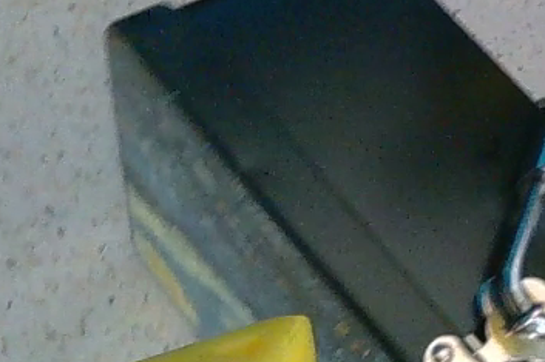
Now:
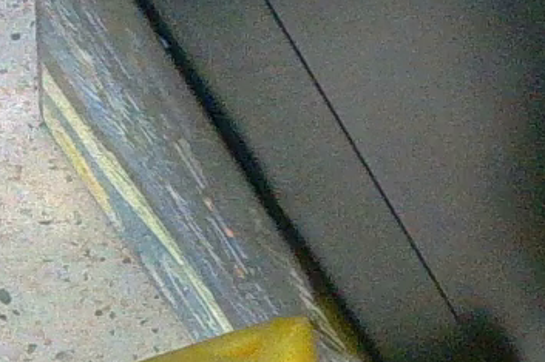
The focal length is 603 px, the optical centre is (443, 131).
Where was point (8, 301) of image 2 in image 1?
out of view
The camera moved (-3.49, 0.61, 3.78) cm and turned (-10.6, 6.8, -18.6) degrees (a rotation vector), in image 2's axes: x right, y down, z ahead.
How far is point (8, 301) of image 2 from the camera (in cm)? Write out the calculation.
Same point in image 1: out of view, so can't triangulate
Depth by eye ≈ 20.2 cm
